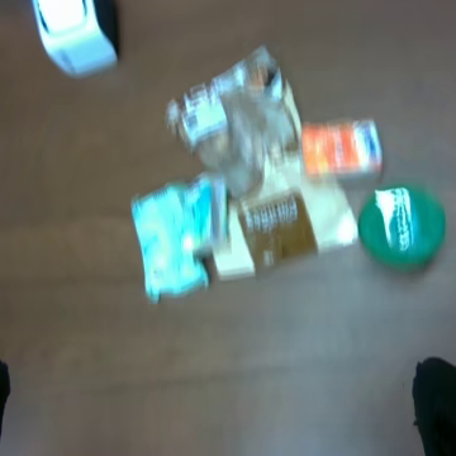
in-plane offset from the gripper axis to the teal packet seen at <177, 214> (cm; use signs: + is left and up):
5, -11
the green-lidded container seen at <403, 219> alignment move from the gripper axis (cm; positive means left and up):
-14, -6
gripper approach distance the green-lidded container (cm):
22
